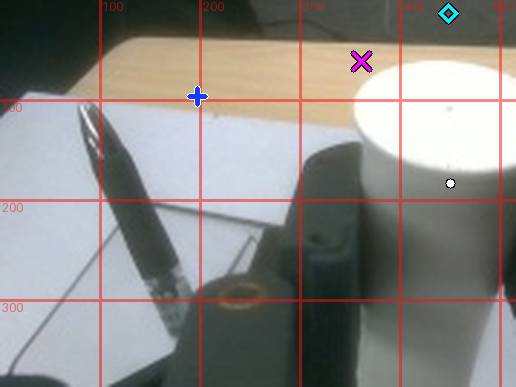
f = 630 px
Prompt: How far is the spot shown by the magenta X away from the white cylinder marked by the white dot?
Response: ~35.7cm

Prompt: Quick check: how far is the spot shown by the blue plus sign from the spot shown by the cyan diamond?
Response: ~124.5cm

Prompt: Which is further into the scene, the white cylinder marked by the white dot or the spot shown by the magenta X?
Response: the spot shown by the magenta X

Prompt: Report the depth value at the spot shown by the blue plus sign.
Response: ~46.8cm

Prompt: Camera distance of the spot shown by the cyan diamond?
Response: ~152.6cm

